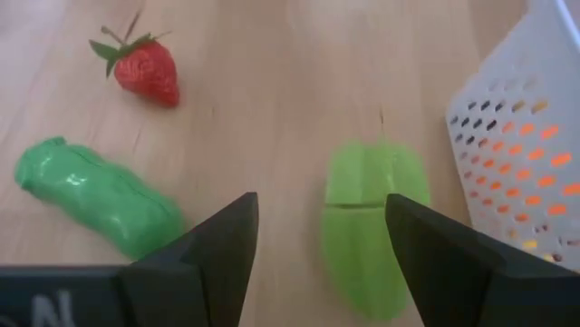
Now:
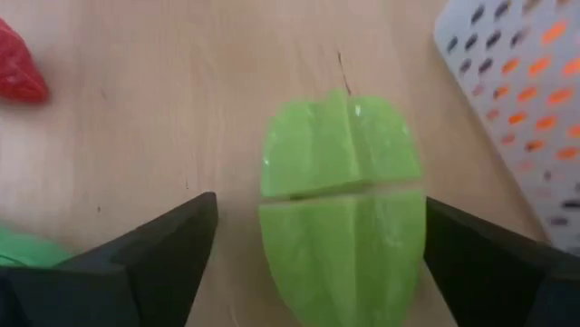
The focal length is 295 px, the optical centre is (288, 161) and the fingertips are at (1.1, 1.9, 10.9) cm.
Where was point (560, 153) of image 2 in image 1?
[499, 210]
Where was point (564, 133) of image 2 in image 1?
[506, 195]
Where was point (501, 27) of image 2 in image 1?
[483, 117]
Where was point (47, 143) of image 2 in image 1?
[169, 134]
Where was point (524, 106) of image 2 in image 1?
[486, 172]
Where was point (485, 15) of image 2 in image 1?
[475, 107]
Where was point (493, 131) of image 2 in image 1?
[466, 186]
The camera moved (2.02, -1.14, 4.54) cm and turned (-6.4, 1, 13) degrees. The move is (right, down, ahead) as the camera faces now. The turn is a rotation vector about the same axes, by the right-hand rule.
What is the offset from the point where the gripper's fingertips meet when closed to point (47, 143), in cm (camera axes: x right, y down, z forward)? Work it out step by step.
Same point in image 1: (169, 134)
Lens distortion: small
Corrected for the turn = (169, 134) rotated by (6.4, -1, -13) degrees = (155, 129)
Disparity in x = 155 − 47 = 108 px
Pixels from centre = 155 − 288 = -133 px
Depth = (focal length × move right − pixels from centre × move ahead) ÷ disparity = (295 × 2.02 − (-133) × 4.54) ÷ 108 = (595.9 − (-603.82)) ÷ 108 = 1199.72 ÷ 108 = 11.1 cm
Right of the camera = (x − centre x) × depth ÷ focal length = (47 − 288) × 11.1 ÷ 295 = -9.1 cm
Down from the camera = (y − centre y) × depth ÷ focal length = (143 − 161) × 11.1 ÷ 295 = -0.7 cm
Offset = (right, down, depth) − fingertips = (-9.1, -0.7, 11.1) − (1.1, 1.9, 10.9) = (-10.2, -2.6, 0.2) cm
Between the fingers? no
